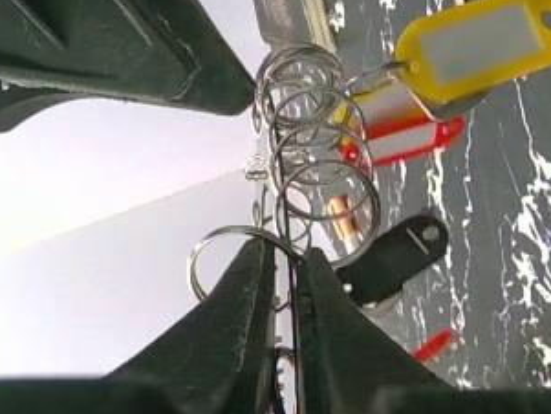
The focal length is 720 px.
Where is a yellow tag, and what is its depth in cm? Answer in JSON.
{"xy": [484, 43], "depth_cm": 16.9}
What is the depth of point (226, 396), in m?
0.071
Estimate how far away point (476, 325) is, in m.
0.497
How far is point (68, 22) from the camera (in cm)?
19.0
